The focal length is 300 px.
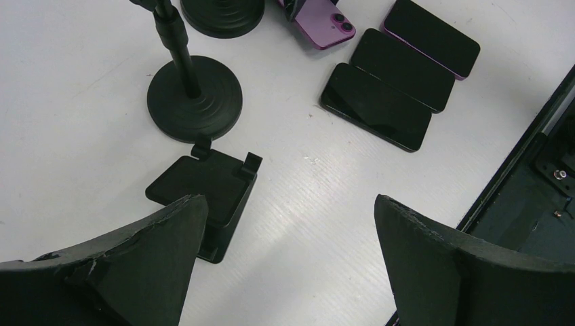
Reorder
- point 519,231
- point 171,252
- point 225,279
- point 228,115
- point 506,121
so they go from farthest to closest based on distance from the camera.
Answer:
point 506,121 → point 519,231 → point 228,115 → point 225,279 → point 171,252

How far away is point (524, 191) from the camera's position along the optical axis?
39.9 centimetres

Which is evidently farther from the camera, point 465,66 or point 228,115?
point 465,66

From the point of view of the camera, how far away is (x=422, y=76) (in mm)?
409

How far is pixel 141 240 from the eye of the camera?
88 mm

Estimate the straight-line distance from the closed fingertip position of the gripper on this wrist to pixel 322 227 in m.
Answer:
0.212

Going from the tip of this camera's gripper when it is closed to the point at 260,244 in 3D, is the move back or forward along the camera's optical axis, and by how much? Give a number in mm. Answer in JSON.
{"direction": "forward", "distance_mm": 187}

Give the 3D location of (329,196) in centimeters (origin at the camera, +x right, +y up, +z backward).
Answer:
(4.7, -3.7, -36.0)

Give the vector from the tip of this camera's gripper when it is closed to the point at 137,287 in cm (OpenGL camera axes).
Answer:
(-4.4, -1.7, 6.3)

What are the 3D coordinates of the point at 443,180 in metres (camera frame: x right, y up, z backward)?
(0.201, -0.019, -0.386)

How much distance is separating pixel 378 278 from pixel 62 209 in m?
0.363

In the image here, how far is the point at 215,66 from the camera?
0.364m

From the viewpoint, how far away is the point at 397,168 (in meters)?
0.381

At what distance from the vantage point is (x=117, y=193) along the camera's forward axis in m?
0.328

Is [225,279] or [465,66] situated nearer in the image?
[225,279]

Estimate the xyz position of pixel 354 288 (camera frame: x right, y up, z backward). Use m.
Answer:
(0.073, -0.142, -0.339)

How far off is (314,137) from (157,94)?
0.642 feet

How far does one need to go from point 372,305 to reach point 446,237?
28.7 centimetres

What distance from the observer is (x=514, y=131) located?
41.9cm

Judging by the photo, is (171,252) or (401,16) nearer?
(171,252)

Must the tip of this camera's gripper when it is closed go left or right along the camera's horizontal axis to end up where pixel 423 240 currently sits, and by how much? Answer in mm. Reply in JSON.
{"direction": "right", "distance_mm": 44}

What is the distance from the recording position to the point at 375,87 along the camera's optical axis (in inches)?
15.54

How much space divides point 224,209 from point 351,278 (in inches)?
7.48

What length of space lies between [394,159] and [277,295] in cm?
22.1

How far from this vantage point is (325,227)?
1.151 feet

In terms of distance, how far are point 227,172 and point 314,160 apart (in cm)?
12.9

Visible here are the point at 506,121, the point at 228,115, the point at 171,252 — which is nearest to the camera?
the point at 171,252
